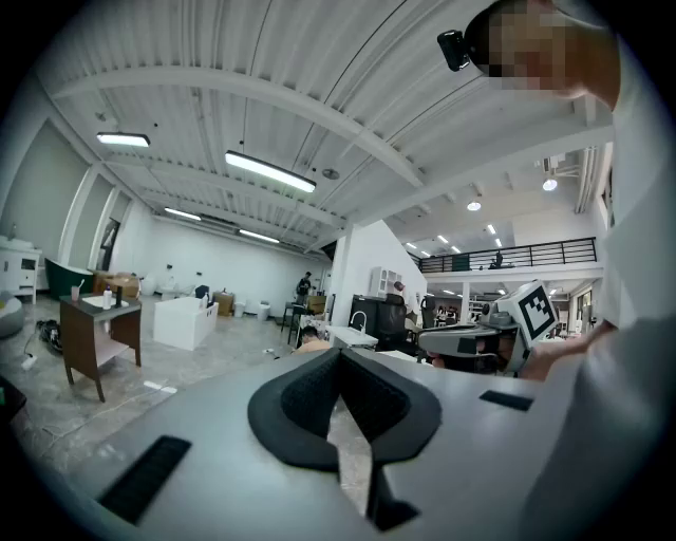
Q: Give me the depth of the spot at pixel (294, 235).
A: Approximately 4.73m.
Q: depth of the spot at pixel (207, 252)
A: 4.65m or so.
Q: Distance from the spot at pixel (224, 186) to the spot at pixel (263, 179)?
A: My estimate is 0.77m.
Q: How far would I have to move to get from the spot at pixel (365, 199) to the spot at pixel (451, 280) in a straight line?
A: roughly 6.12m
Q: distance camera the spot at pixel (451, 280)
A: I'd estimate 6.26m.
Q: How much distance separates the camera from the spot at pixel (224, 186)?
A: Close to 2.31m.
